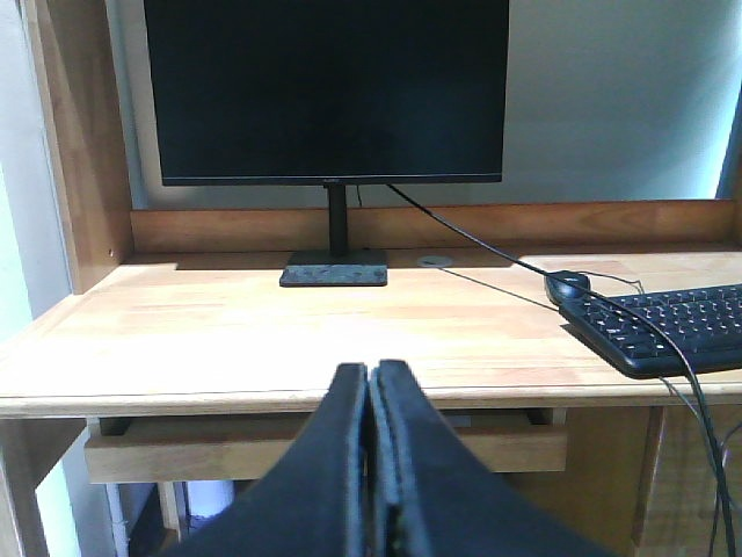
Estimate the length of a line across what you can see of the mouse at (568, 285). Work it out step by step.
True span ≈ 6.2 cm
Endpoints: (547, 291), (589, 280)
Span in pixels = √((589 − 547)² + (291 − 280)²) = 43 px
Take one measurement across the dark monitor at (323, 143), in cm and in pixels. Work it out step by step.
True span ≈ 53.0 cm
Endpoints: (158, 143), (502, 143)
Span in pixels = 502 − 158 = 344 px
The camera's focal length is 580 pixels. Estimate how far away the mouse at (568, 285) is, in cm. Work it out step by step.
Distance = focal length × true span ÷ span in pixels = 580 × 6.2 ÷ 43 = 83.6 cm
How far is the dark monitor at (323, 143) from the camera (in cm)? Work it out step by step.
Distance = focal length × true span ÷ span in pixels = 580 × 53.0 ÷ 344 = 89.4 cm
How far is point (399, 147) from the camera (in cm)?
90.2
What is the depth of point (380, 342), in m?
0.714
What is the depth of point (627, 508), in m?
0.708
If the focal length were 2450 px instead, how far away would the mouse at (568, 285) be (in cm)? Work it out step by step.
Distance = focal length × true span ÷ span in pixels = 2450 × 6.2 ÷ 43 = 353.3 cm
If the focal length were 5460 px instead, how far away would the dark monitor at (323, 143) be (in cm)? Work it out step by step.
Distance = focal length × true span ÷ span in pixels = 5460 × 53.0 ÷ 344 = 841.2 cm
